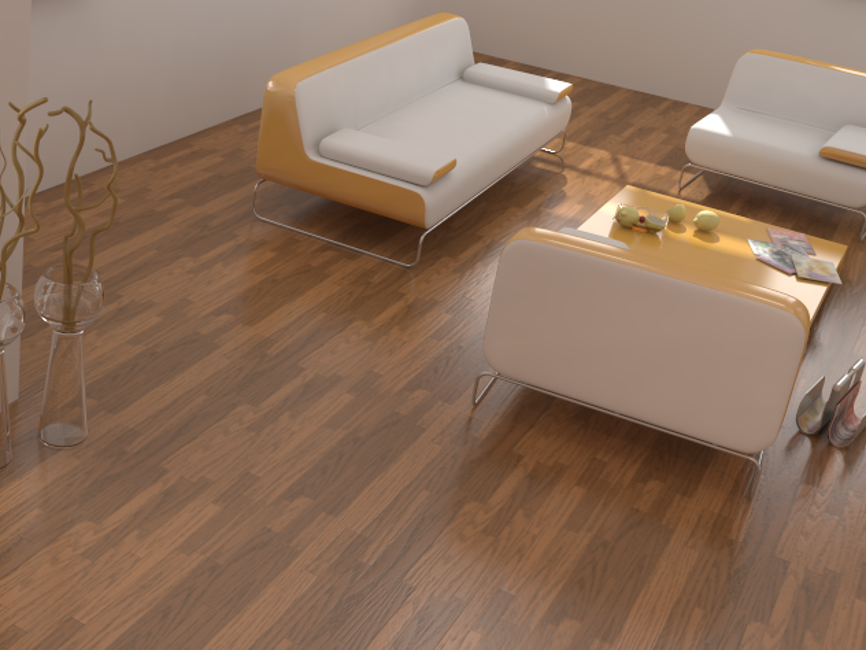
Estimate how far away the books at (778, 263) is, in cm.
515.8
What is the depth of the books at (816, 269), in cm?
508.9
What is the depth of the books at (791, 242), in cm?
539.2
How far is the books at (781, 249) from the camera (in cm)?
526.4
